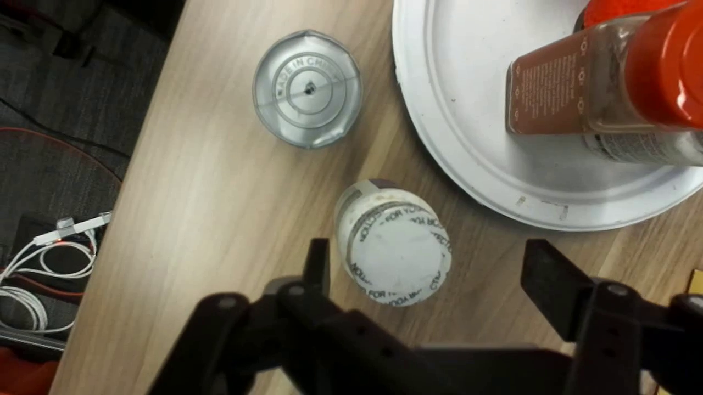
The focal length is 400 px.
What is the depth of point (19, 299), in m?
1.263
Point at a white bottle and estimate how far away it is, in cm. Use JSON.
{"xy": [398, 257], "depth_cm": 15.2}
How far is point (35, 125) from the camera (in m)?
1.213
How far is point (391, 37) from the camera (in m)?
0.221
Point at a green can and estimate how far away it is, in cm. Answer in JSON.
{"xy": [308, 90], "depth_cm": 16.0}
